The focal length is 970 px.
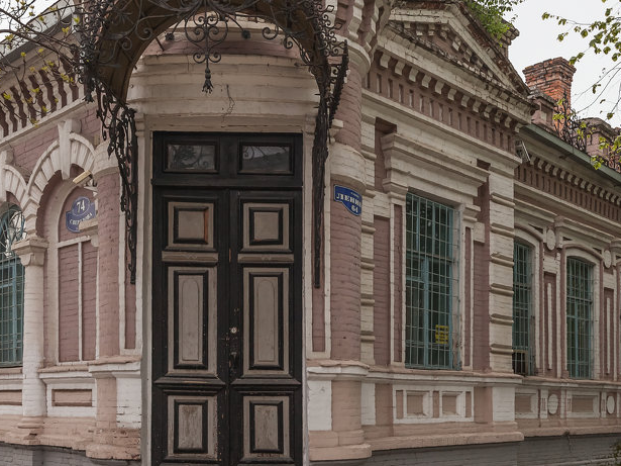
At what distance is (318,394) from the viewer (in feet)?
31.6

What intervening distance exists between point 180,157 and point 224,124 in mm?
597

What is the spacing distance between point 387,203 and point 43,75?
181 inches

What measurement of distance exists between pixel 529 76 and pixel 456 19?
332 inches

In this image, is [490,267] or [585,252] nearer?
[490,267]

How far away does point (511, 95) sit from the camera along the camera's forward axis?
13.9m

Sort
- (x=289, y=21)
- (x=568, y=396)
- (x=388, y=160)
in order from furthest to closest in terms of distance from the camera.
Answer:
(x=568, y=396) > (x=388, y=160) > (x=289, y=21)

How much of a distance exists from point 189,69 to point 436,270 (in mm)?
4818

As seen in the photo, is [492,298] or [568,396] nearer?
[492,298]

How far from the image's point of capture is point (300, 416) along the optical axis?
9678 millimetres

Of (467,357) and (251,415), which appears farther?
(467,357)

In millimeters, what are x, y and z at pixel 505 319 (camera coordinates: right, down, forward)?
(2758, 1225, 13797)

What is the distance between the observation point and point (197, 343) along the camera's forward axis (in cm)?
989

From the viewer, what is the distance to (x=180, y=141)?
10053 millimetres

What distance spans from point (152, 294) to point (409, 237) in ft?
12.7

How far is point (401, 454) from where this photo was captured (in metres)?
11.5

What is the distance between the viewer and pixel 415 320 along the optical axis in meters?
12.4

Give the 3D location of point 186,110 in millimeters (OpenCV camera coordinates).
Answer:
(-1255, -1237, 9838)

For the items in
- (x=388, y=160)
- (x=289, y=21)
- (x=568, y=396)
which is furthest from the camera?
(x=568, y=396)

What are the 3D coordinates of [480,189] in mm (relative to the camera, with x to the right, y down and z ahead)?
(2419, -620, 13813)

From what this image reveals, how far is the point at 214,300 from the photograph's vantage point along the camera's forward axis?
32.5ft

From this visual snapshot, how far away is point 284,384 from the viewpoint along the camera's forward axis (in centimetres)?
973

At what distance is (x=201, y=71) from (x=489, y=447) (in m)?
6.56
